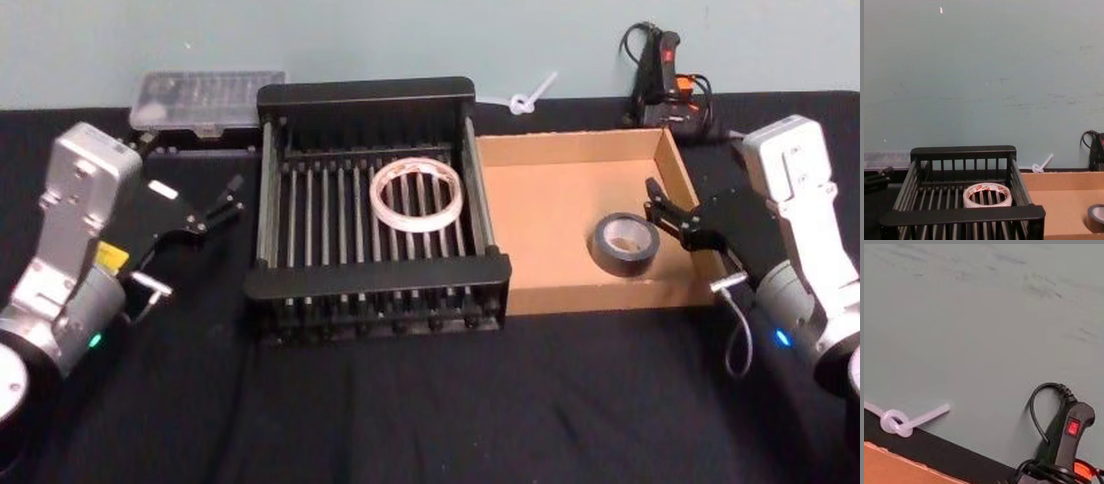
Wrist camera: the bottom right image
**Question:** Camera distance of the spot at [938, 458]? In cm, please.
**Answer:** 39.6 centimetres from the camera.

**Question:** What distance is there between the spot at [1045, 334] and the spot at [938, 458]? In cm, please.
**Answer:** Straight line: 14.3 centimetres.

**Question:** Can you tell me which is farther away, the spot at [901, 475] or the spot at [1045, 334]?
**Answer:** The spot at [1045, 334] is the farther one.

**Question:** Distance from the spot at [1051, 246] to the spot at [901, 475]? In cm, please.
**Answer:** 20.4 centimetres or so.

